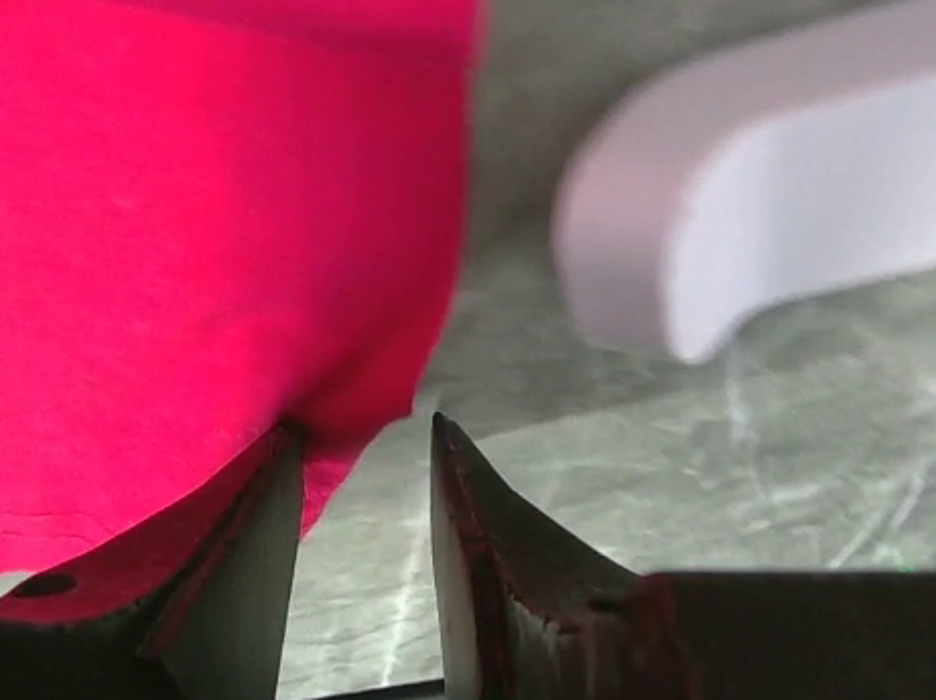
sideways offset the bright crimson-red cloth t-shirt seen at [98, 132] vs gripper
(A) 3.5 centimetres to the left (B) 3.5 centimetres to the right
(A) 3.5 centimetres to the left
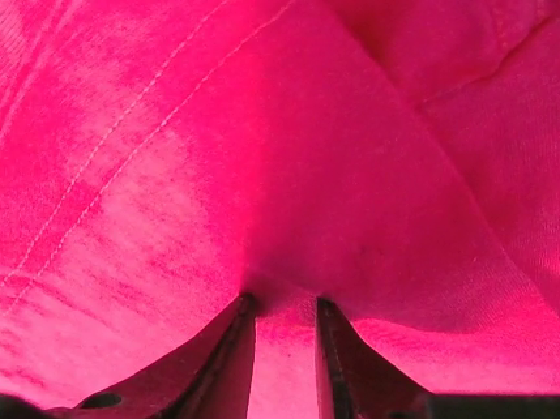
sideways offset the bright crimson-red cloth t-shirt seen at [165, 122] vs gripper
(A) 2.6 centimetres to the right (B) 2.6 centimetres to the left
(B) 2.6 centimetres to the left
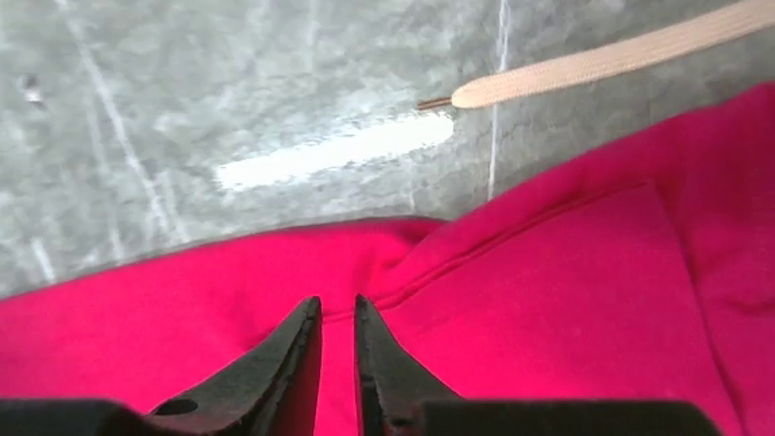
sideways offset the bright crimson-red cloth t-shirt seen at [615, 277] vs gripper
(A) 10.0 centimetres to the right (B) 10.0 centimetres to the left
(A) 10.0 centimetres to the right
